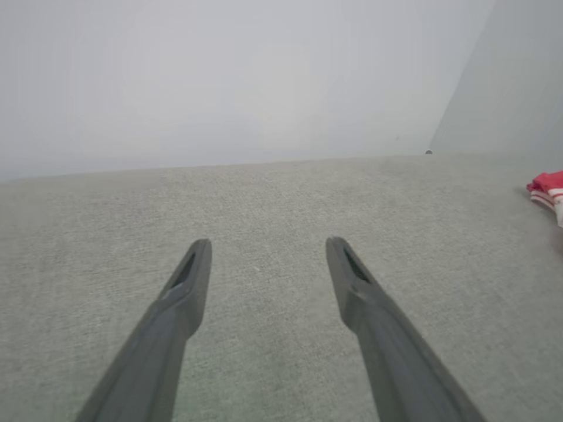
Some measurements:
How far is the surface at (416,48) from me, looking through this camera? Roughly 55.6cm from the viewpoint.
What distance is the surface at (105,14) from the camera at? Looks like 33.8cm.
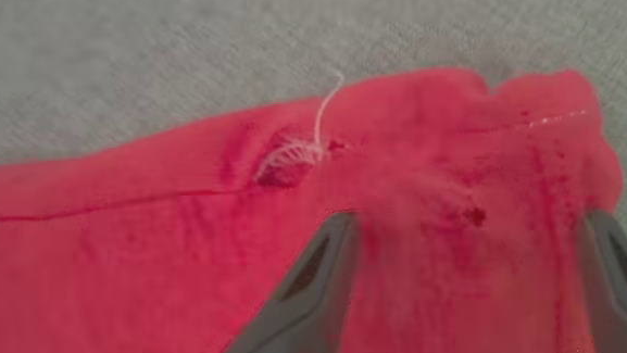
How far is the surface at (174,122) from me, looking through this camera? Roughly 17.2cm from the viewpoint.
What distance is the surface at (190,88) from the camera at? Looks like 17.3cm.
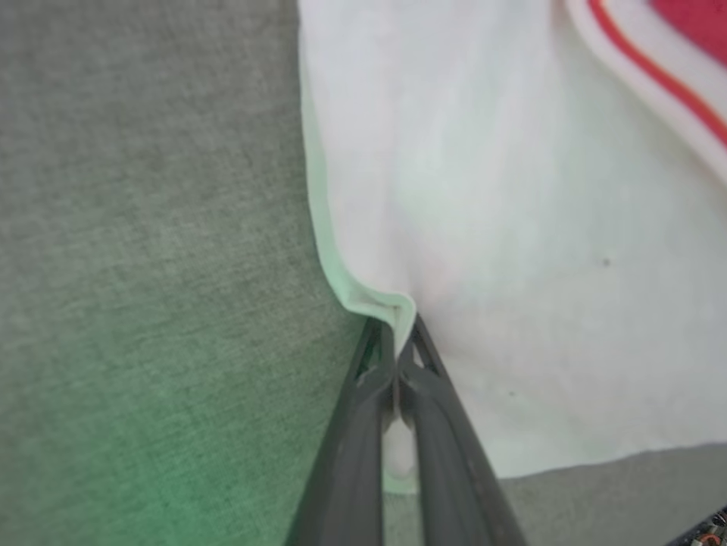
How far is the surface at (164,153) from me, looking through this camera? Roughly 7.4cm from the viewpoint.
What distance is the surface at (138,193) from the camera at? Looks like 7.4cm.
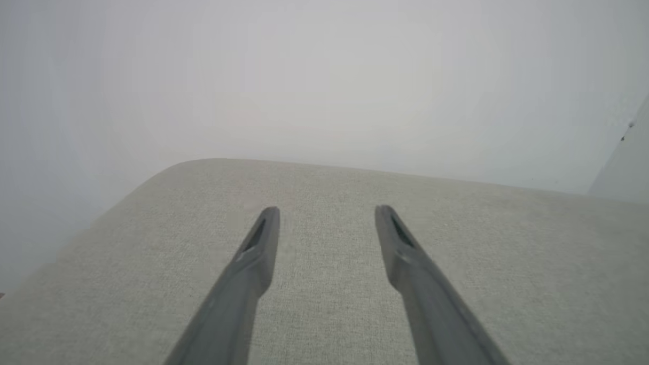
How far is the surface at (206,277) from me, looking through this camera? Roughly 25.1cm from the viewpoint.
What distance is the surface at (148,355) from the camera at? Looks like 19.3cm.
